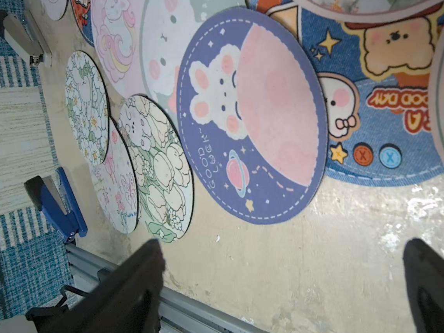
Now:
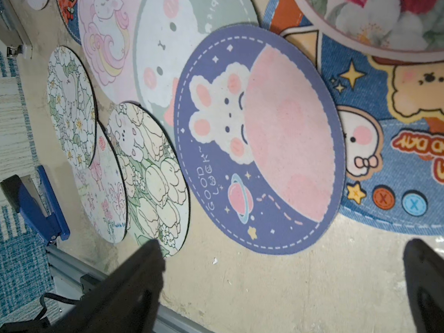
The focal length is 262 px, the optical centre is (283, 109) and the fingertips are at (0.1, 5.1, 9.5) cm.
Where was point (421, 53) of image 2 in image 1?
[386, 13]
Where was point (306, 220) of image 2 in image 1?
[297, 186]
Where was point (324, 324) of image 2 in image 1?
[318, 288]
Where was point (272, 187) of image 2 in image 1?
[265, 158]
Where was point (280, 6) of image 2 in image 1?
out of view
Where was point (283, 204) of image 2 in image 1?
[275, 174]
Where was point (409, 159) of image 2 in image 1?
[383, 115]
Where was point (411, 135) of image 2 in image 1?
[383, 92]
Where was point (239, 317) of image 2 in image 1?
[241, 292]
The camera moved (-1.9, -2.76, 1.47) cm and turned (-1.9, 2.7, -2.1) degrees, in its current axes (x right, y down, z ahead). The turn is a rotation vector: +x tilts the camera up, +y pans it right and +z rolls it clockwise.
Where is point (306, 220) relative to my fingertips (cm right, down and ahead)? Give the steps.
Match in image 1: (297, 186)
Lens distortion: small
With the camera's turn undone = (297, 186) rotated by (1.9, -2.7, 2.1) degrees = (282, 177)
Parallax in y = 177 − 220 = -43 px
Pixels from centre = 177 − 109 = 68 px
Depth = (focal length × move down − pixels from centre × move ahead) / parallax = (262 × (-2.76) − 68 × 1.47) / (-43) = (-723.12 − 99.96) / (-43) = -823.08 / (-43) = 19.1 cm
Right of the camera ≈ 1.7 cm
Down from the camera ≈ 7.5 cm
Offset = (right, down, depth) − fingertips = (1.7, 7.5, 19.1) − (0.1, 5.1, 9.5) = (1.6, 2.4, 9.6) cm
Would the fingertips close on that exact spot? no
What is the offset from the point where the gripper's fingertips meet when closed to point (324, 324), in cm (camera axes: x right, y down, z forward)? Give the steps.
Match in image 1: (318, 288)
Lens distortion: small
With the camera's turn undone = (318, 288) rotated by (1.9, -2.7, 2.1) degrees = (299, 276)
Parallax in y = 276 − 324 = -48 px
Pixels from centre = 276 − 109 = 167 px
Depth = (focal length × move down − pixels from centre × move ahead) / parallax = (262 × (-2.76) − 167 × 1.47) / (-48) = (-723.12 − 245.49) / (-48) = -968.61 / (-48) = 20.2 cm
Right of the camera ≈ 3.1 cm
Down from the camera ≈ 15.5 cm
Offset = (right, down, depth) − fingertips = (3.1, 15.5, 20.2) − (0.1, 5.1, 9.5) = (3.0, 10.4, 10.7) cm
Would the fingertips close on that exact spot? no
